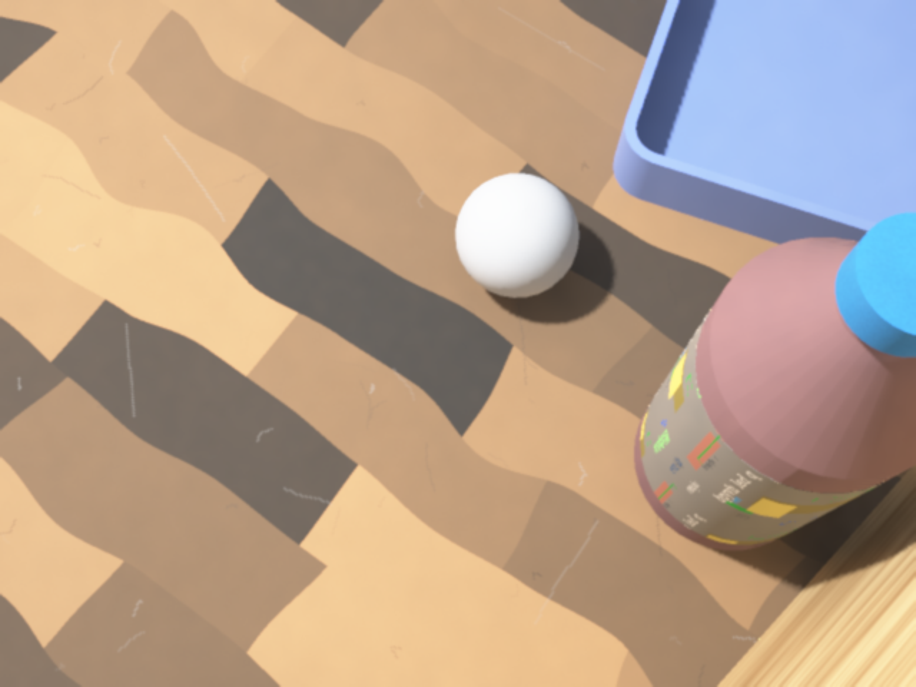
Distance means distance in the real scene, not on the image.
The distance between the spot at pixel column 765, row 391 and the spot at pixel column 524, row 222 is 5.3 inches.
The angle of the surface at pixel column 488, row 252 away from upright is 39°.
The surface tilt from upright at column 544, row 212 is 68°.
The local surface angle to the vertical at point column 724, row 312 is 31°.
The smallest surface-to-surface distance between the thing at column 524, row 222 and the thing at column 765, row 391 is 2.2 inches.
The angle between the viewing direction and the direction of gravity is 20°.
